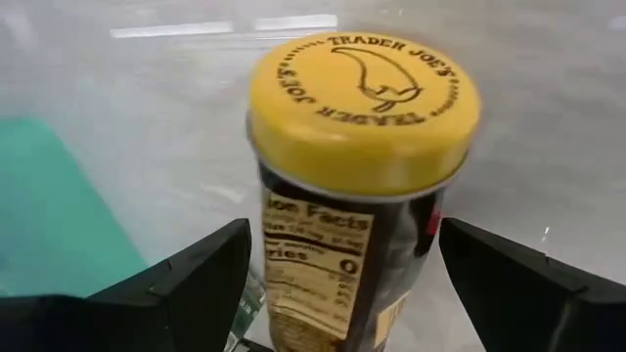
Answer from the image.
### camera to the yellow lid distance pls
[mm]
approximately 64 mm

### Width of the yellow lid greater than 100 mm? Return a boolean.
false

